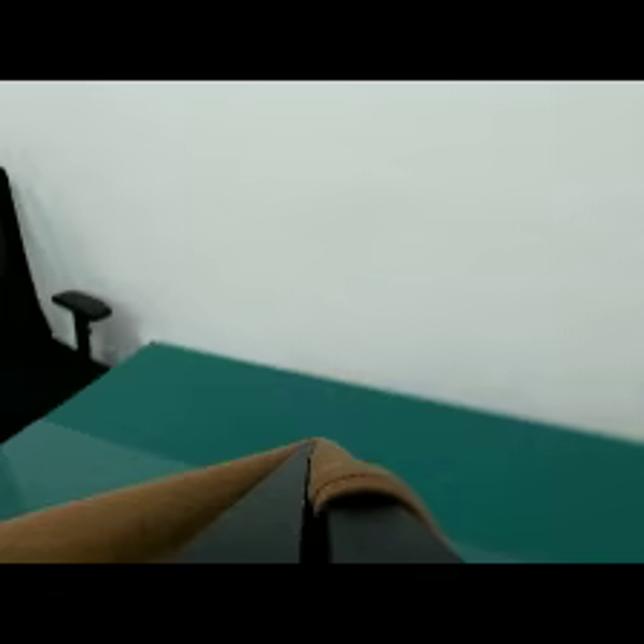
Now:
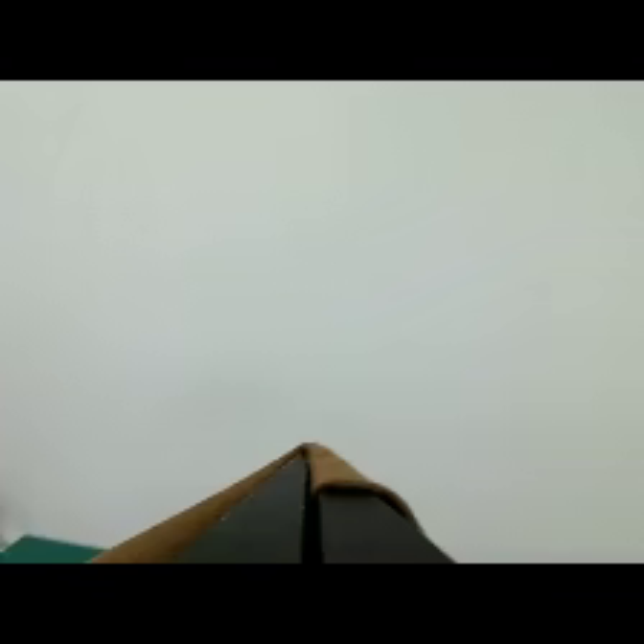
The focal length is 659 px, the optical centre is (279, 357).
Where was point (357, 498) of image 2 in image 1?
on the gripper
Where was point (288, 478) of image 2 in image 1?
on the gripper
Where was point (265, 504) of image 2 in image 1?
on the gripper
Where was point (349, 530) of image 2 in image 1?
on the gripper
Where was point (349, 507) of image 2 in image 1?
on the gripper
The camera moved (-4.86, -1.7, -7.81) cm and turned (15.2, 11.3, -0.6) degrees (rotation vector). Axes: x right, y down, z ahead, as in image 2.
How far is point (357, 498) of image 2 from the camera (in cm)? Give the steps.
Same point in image 1: it moves with the camera, so can't triangulate
Depth ≈ 12.8 cm
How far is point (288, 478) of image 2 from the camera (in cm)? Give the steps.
Same point in image 1: it moves with the camera, so can't triangulate
Depth ≈ 13.8 cm
